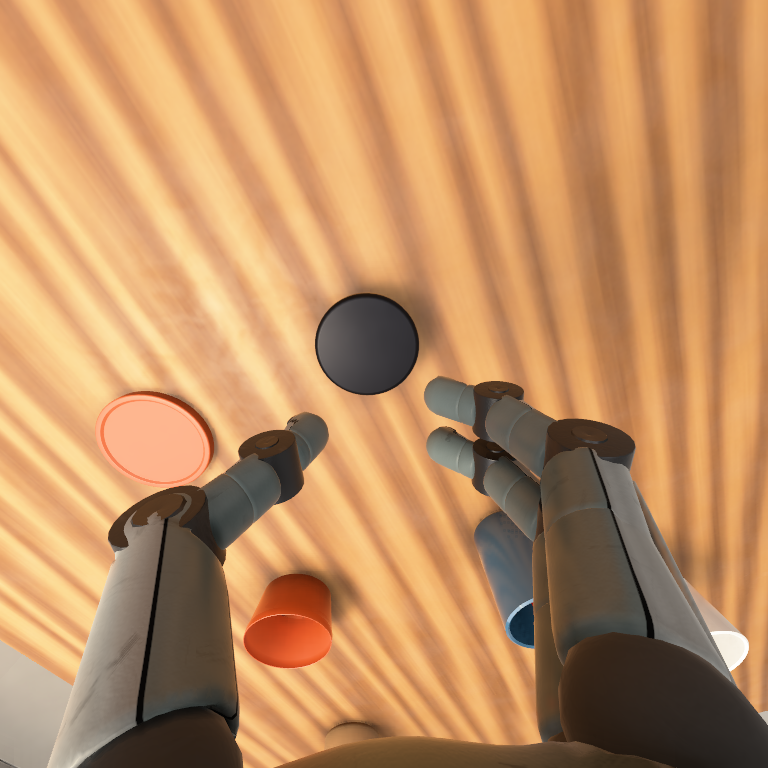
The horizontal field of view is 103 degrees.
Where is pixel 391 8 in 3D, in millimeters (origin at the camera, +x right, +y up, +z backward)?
(5, 242, -196)

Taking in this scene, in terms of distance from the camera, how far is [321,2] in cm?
19.4

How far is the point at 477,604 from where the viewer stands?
412 mm

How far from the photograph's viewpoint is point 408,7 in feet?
0.645

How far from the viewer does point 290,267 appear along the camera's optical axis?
25.0 centimetres

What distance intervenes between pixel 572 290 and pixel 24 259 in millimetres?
448

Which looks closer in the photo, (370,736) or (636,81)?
(636,81)

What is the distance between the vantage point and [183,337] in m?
0.266

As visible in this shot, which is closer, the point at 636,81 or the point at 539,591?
the point at 539,591

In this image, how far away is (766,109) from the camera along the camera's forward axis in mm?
224

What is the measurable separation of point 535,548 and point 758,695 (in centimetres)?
91.3

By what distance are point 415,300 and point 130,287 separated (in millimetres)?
236

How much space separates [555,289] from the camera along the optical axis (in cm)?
26.5

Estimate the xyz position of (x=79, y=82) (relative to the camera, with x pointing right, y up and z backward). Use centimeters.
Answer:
(-20.3, 20.1, -20.3)

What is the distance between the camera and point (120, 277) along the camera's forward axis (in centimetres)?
24.7

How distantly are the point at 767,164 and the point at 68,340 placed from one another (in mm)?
587

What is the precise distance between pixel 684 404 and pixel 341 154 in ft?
1.307

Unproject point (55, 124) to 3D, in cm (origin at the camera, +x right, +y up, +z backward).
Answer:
(-22.7, 17.9, -21.0)

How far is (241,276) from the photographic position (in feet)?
0.822

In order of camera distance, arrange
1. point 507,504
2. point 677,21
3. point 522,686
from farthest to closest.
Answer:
point 522,686 > point 677,21 > point 507,504

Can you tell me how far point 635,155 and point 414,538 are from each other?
412 millimetres

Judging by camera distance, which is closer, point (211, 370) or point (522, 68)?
point (522, 68)

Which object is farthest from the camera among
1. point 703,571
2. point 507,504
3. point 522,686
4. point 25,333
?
point 522,686
